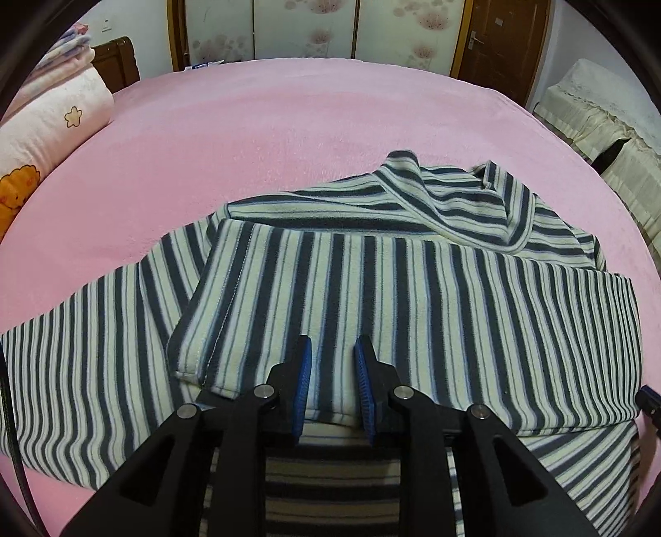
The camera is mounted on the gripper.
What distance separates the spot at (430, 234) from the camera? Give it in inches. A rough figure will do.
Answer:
about 6 in
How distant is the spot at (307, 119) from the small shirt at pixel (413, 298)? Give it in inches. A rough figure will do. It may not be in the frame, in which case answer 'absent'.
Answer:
about 11 in
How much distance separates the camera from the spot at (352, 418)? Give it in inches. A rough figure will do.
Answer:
about 4 in
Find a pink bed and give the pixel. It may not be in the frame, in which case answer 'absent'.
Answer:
(288, 123)
